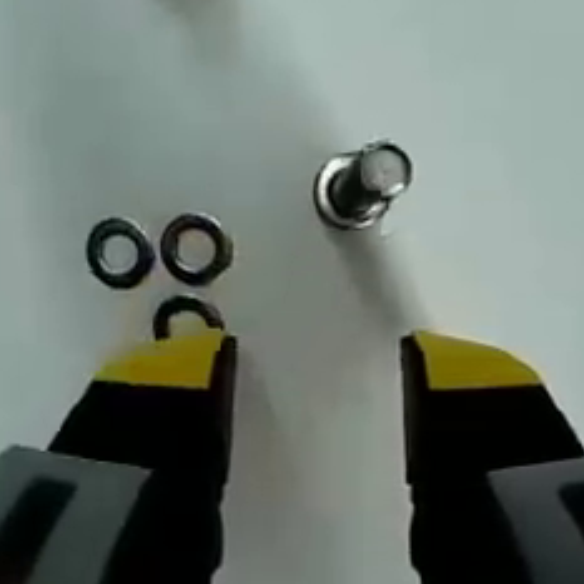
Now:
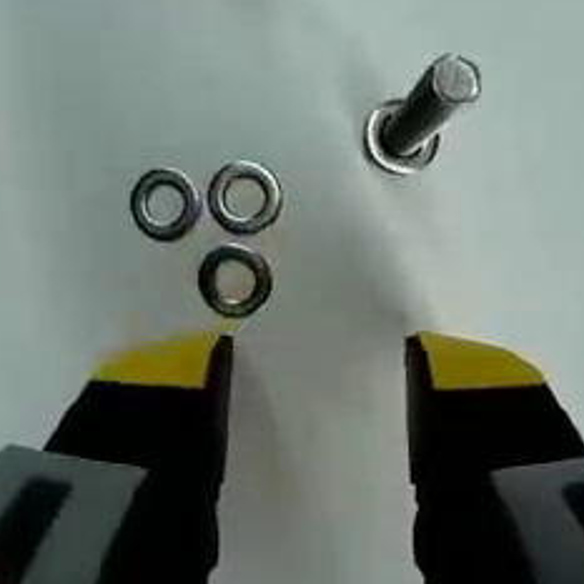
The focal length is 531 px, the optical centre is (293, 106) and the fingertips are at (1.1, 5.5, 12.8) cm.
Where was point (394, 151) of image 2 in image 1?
[343, 211]
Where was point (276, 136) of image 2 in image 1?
[232, 182]
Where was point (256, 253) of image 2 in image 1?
[208, 303]
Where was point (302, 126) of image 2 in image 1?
[255, 175]
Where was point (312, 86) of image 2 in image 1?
[266, 133]
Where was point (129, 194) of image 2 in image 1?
[85, 242]
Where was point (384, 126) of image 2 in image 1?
[333, 184]
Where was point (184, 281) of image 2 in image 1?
[141, 325]
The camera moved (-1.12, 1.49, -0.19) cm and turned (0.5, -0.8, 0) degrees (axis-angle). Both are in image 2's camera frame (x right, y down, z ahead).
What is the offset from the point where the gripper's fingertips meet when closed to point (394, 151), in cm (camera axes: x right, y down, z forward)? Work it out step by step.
Same point in image 1: (343, 211)
Lens distortion: small
Without the rotation = (343, 211) rotated by (-0.5, 0.8, 0) degrees = (351, 216)
Shift in y = 216 − 151 = 65 px
Pixels from centre = 216 − 106 = 110 px
Depth = (focal length × move down − pixels from centre × move ahead) ÷ shift = (531 × 1.49 − 110 × (-0.19)) ÷ 65 = (791.19 − (-20.9)) ÷ 65 = 812.09 ÷ 65 = 12.5 cm
Right of the camera = (x − centre x) × depth ÷ focal length = (394 − 293) × 12.5 ÷ 531 = 2.4 cm
Down from the camera = (y − centre y) × depth ÷ focal length = (151 − 106) × 12.5 ÷ 531 = 1.1 cm
Offset = (right, down, depth) − fingertips = (2.4, 1.1, 12.5) − (1.1, 5.5, 12.8) = (1.3, -4.4, -0.3) cm
Between the fingers? no
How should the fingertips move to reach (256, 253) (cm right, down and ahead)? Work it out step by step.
Same point in image 1: (208, 303)
Lens distortion: too large to triangulate
Depth ≈ 13.6 cm
Right of the camera = (x − centre x) × depth ÷ focal length = (256 − 293) × 13.6 ÷ 531 = -0.9 cm
Down from the camera = (y − centre y) × depth ÷ focal length = (253 − 106) × 13.6 ÷ 531 = 3.8 cm
Offset = (right, down, depth) − fingertips = (-0.9, 3.8, 13.6) − (1.1, 5.5, 12.8) = (-2.0, -1.7, 0.8) cm
Between the fingers? maybe
